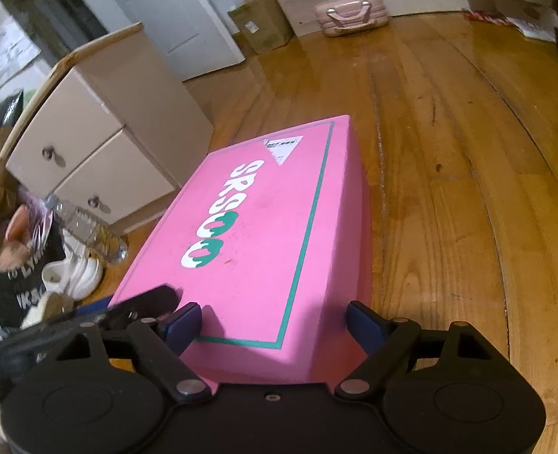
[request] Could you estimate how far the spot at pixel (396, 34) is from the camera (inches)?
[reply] 29
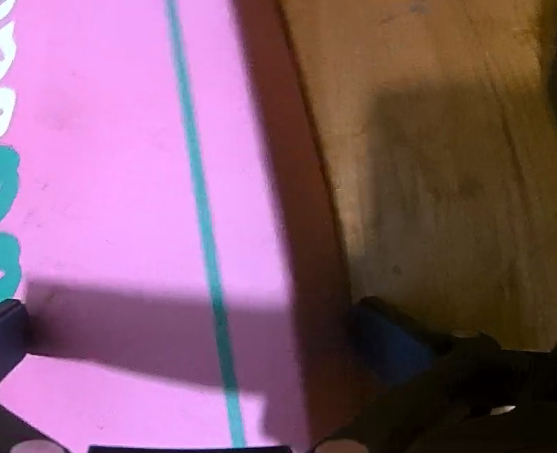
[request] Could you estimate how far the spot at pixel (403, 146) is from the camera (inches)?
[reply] 7
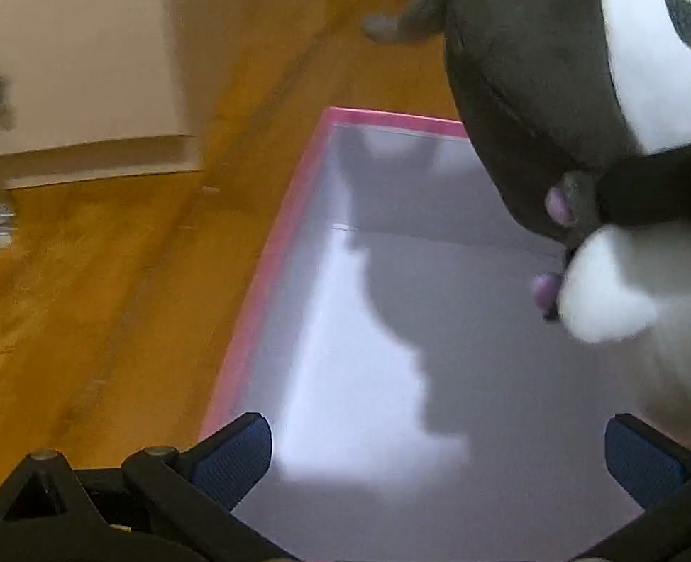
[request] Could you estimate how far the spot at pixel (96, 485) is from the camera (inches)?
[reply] 3
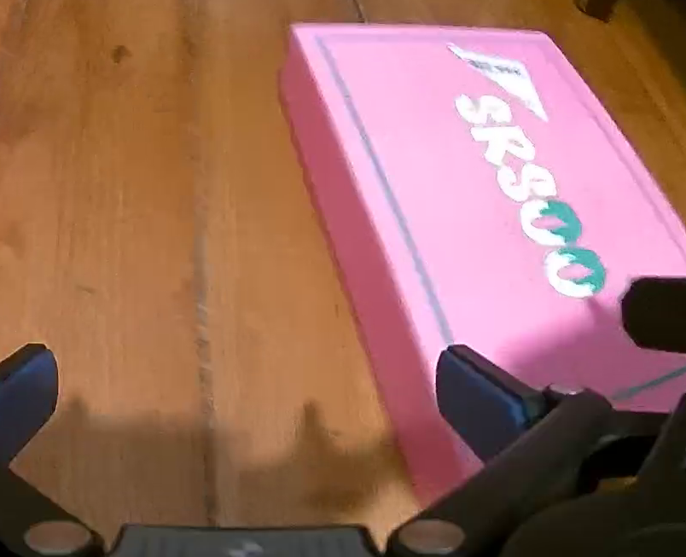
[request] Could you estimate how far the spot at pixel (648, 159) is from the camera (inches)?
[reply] 19
